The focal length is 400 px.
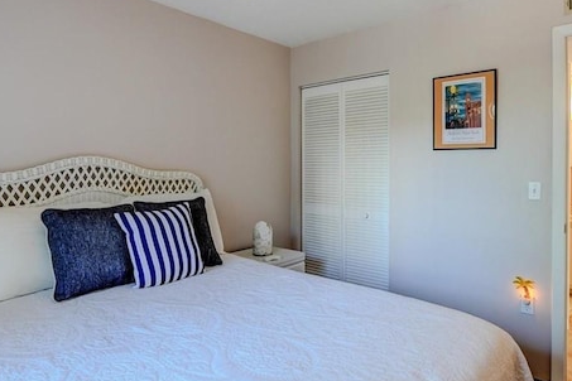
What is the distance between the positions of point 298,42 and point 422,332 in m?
2.81

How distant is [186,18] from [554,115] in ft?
8.20

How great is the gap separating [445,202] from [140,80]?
224 cm

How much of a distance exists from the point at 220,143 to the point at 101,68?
3.36ft

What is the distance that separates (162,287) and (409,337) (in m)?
1.21

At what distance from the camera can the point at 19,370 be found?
1.20m

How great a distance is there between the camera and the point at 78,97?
2333 millimetres

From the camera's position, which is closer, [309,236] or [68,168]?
[68,168]

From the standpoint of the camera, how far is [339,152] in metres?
3.44

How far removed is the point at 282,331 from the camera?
1.49m

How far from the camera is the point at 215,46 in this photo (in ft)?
10.0

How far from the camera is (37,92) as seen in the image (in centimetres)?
217

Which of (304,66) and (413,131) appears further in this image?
(304,66)

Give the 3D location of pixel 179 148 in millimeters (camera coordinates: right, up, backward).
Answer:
(-773, 310, -2889)

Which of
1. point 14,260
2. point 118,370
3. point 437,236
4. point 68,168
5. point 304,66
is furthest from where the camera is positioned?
point 304,66

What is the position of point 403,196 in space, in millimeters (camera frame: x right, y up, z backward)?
(887, -40, -3011)

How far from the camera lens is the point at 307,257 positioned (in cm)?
375

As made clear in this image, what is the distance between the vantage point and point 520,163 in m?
2.46

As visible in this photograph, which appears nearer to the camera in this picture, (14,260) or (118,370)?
(118,370)

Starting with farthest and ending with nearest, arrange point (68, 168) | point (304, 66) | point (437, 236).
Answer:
point (304, 66), point (437, 236), point (68, 168)

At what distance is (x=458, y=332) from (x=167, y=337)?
1.05m

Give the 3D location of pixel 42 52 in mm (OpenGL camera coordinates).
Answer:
(-1348, 766, -2174)

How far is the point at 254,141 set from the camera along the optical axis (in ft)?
11.3
